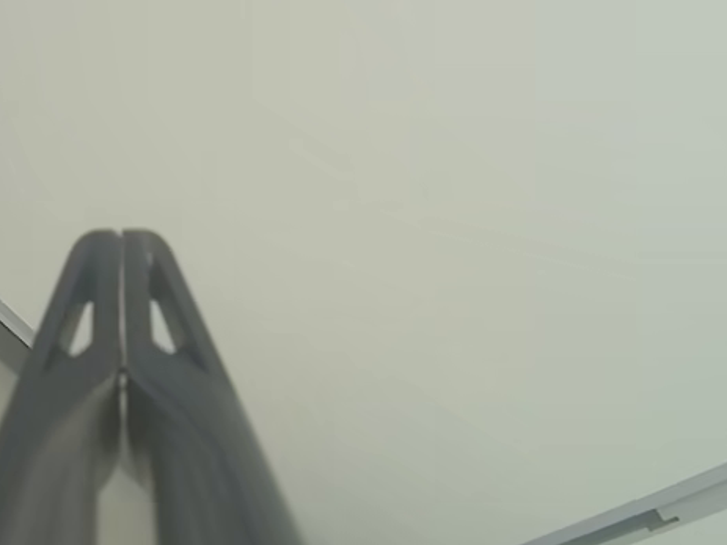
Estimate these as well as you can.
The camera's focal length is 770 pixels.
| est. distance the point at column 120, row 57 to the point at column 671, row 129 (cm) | 48.7 |
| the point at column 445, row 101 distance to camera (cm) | 71.0 |
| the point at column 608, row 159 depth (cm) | 76.4 |
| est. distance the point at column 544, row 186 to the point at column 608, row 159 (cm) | 5.7 |
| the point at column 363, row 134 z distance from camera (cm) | 71.9 |
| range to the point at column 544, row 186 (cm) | 77.3 |
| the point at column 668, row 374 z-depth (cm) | 92.4 |
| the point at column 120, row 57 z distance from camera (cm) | 64.3 |
